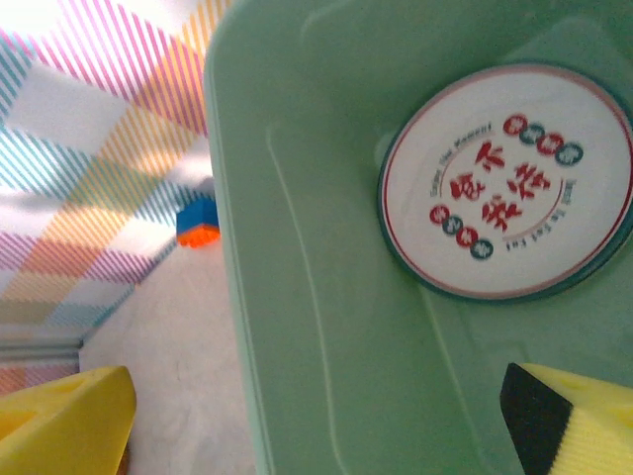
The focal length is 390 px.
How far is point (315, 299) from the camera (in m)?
0.236
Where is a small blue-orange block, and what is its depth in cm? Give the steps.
Position in the image: (196, 222)
Opposite edges: (194, 202), (199, 245)
Span in the image = sqrt((199 - 194)**2 + (245 - 202)**2) = 43 px
True span ~ 6.1 cm
Depth = focal length * true span / span in the image = 390 * 6.1 / 43 = 55.3 cm
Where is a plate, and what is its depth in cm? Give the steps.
Position in the image: (506, 178)
Opposite edges: (505, 66), (505, 300)
Span in the image = 300 - 66 = 234 px
True span ~ 17.9 cm
Depth = focal length * true span / span in the image = 390 * 17.9 / 234 = 29.8 cm
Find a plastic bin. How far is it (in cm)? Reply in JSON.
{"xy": [374, 371], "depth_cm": 24.6}
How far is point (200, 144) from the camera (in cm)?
48.7
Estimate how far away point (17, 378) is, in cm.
72.3
